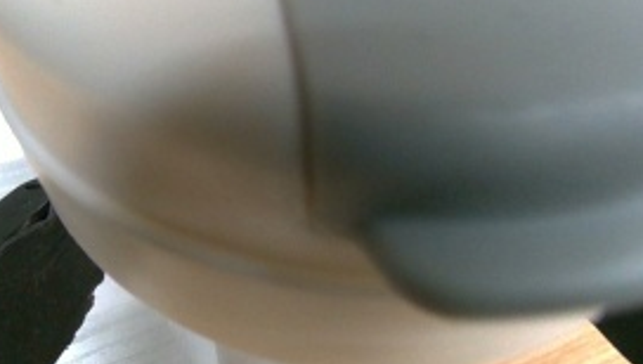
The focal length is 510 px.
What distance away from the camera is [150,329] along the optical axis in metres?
0.14

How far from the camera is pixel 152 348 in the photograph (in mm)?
132

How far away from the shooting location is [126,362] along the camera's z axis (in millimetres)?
129

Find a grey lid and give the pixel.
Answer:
(343,100)

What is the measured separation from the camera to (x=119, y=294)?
13.9cm
